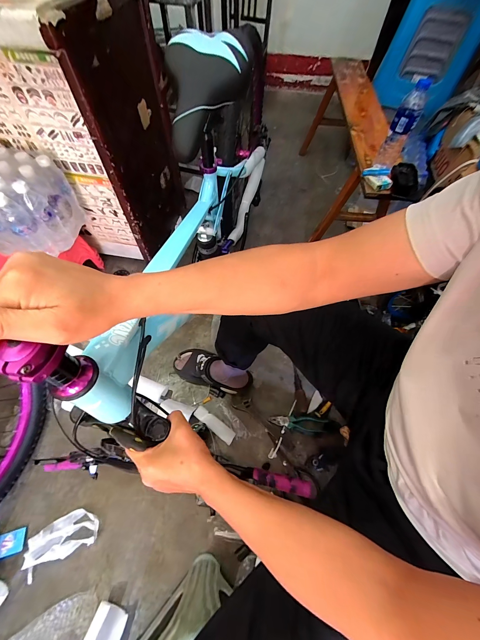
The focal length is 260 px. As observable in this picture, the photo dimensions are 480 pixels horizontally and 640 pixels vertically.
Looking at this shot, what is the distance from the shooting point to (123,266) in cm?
115.7

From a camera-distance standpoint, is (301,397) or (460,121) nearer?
(301,397)

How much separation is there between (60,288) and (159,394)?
0.726 m

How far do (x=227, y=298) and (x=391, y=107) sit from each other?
5.436 ft

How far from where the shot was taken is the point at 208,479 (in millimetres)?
349

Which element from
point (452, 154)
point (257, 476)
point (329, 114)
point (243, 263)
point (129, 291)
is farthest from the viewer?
point (329, 114)

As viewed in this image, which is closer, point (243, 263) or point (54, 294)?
point (54, 294)

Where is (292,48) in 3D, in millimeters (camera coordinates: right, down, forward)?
(389, -2011, 1911)

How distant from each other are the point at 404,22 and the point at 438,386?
1.843 metres

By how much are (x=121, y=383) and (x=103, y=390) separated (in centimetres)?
3.2

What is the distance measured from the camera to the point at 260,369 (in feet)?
3.023

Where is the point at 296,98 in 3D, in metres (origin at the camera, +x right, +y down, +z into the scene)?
(0.424, -1.647, 1.920)

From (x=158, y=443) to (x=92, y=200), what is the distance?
2.843ft

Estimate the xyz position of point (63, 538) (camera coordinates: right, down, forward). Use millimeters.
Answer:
(-467, 578, 683)

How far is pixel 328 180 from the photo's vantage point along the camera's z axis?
1585mm

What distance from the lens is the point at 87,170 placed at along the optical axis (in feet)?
2.579

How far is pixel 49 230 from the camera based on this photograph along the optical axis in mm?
751

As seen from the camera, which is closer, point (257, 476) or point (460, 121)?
point (257, 476)

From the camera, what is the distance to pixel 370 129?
99.4 cm

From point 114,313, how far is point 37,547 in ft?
2.737

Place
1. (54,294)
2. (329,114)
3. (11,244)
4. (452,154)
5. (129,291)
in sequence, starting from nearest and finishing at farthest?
(54,294) → (129,291) → (11,244) → (452,154) → (329,114)

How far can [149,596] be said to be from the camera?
0.640 m

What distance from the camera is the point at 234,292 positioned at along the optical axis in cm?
29.4
